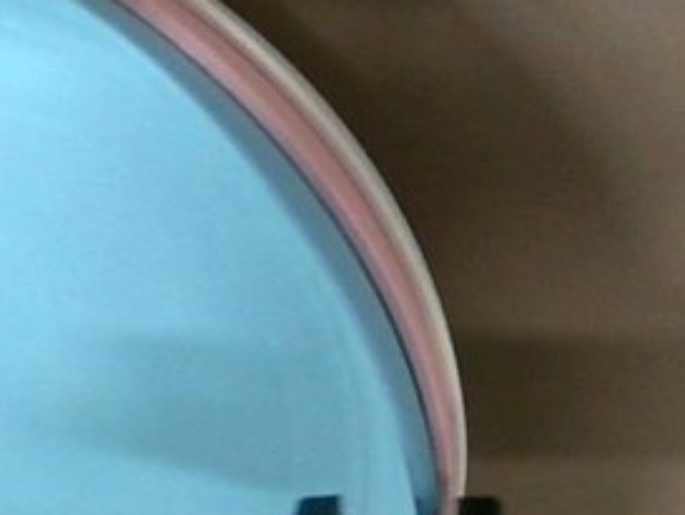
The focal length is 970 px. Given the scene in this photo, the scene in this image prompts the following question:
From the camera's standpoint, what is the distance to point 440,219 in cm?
18.2

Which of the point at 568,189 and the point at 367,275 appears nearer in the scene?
the point at 367,275

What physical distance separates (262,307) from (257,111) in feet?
0.171

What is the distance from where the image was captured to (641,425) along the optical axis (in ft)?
0.606

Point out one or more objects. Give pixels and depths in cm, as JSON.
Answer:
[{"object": "beige plate", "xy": [329, 126], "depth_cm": 14.9}, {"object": "pink plate", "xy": [370, 227], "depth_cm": 14.6}]

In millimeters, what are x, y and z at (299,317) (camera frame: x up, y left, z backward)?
(-11, 7, -181)

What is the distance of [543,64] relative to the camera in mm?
161

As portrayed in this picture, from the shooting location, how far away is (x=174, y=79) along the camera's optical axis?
0.139m

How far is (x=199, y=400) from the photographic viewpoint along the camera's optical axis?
0.202 m

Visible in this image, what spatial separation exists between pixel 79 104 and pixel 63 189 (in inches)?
0.75

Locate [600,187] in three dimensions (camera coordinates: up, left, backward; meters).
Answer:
(0.012, -0.045, -0.166)

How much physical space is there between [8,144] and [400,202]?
2.94 inches

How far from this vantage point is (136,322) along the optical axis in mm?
199

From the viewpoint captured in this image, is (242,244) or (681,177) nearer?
(681,177)

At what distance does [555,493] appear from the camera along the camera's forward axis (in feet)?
0.655

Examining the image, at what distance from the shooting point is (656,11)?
5.87 inches

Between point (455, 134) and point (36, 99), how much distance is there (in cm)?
7.7

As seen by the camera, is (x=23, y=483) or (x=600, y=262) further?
(x=23, y=483)
